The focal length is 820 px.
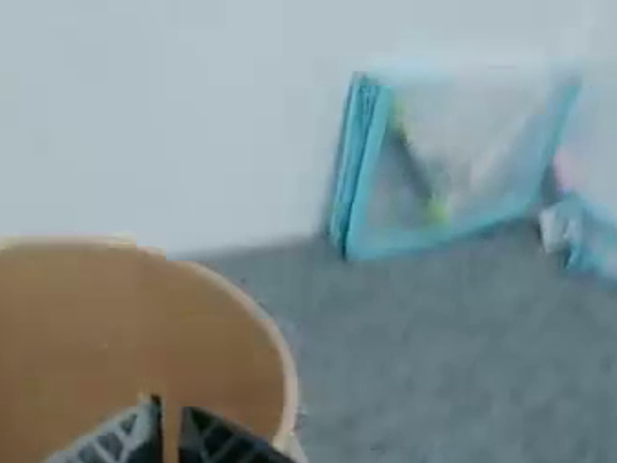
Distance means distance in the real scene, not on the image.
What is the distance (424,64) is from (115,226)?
0.216 m

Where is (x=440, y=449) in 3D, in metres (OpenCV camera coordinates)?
(0.063, 0.104, 0.391)

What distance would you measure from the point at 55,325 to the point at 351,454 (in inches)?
8.61

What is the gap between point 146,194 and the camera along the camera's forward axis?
1.505 ft

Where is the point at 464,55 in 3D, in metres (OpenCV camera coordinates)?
(0.099, -0.112, 0.545)

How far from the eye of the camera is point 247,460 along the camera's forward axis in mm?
107

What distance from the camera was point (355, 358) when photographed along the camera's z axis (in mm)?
441

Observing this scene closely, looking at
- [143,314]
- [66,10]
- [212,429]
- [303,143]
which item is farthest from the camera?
[303,143]

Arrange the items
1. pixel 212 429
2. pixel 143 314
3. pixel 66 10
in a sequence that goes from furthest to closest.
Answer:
pixel 66 10, pixel 143 314, pixel 212 429

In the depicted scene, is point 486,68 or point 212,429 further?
point 486,68

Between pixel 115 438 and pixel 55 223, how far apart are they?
0.344m

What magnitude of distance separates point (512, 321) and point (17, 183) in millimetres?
301

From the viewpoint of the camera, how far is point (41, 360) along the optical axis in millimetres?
186

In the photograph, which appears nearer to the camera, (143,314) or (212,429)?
(212,429)

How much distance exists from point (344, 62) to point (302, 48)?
1.36 inches

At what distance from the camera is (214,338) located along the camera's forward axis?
0.597 ft

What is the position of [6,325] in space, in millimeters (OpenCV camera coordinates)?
(-67, 21, 178)

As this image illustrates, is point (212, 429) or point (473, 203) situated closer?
point (212, 429)

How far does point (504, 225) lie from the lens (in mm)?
630

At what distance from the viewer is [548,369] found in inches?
18.82

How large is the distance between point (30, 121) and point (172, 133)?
0.261ft

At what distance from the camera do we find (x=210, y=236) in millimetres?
502

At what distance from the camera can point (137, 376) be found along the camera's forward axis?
7.58 inches
